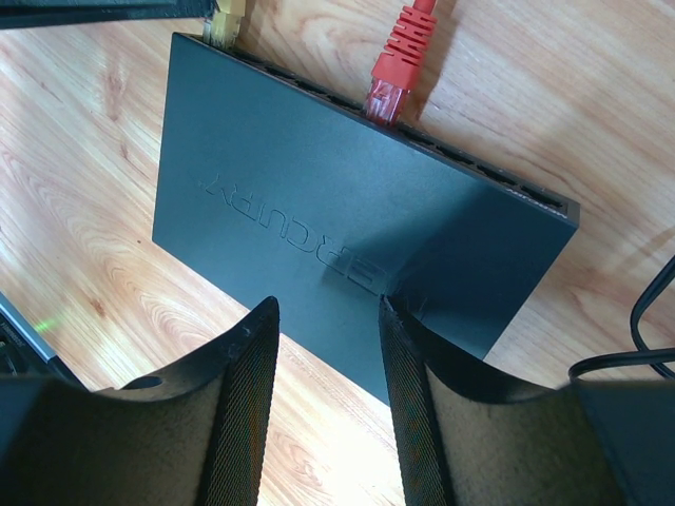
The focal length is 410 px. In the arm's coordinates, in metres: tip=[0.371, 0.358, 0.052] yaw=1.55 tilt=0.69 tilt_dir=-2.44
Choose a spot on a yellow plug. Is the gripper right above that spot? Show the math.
Yellow plug: pixel (222, 28)
Going straight down, the gripper lands at: (342, 296)
Error right in the image ≈ -0.055 m
Error up in the image ≈ 0.097 m
Image right, in the arm's axes = (cos(yaw), sin(yaw)) = (cos(1.55), sin(1.55)) = (0.021, 1.000)
Image up, in the arm's axes = (-sin(yaw), cos(yaw)) = (-1.000, 0.021)
Move = error right * image right + error up * image up = -0.055 * (0.021, 1.000) + 0.097 * (-1.000, 0.021) = (-0.098, -0.053) m
Goal = tip + move = (0.371, 0.358) + (-0.098, -0.053) = (0.273, 0.305) m
Length of the move = sqrt((-0.098)^2 + (-0.053)^2) = 0.111 m
Lined up (within 0.02 m)? 0.111 >= 0.02, so no
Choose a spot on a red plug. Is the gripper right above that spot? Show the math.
Red plug: pixel (397, 69)
Going straight down, the gripper lands at: (342, 296)
Error right in the image ≈ 0.016 m
Error up in the image ≈ 0.080 m
Image right, in the arm's axes = (cos(yaw), sin(yaw)) = (cos(1.55), sin(1.55)) = (0.021, 1.000)
Image up, in the arm's axes = (-sin(yaw), cos(yaw)) = (-1.000, 0.021)
Move = error right * image right + error up * image up = 0.016 * (0.021, 1.000) + 0.080 * (-1.000, 0.021) = (-0.080, 0.018) m
Goal = tip + move = (0.371, 0.358) + (-0.080, 0.018) = (0.291, 0.376) m
Length of the move = sqrt((-0.080)^2 + 0.018^2) = 0.082 m
Lined up (within 0.02 m)? 0.082 >= 0.02, so no
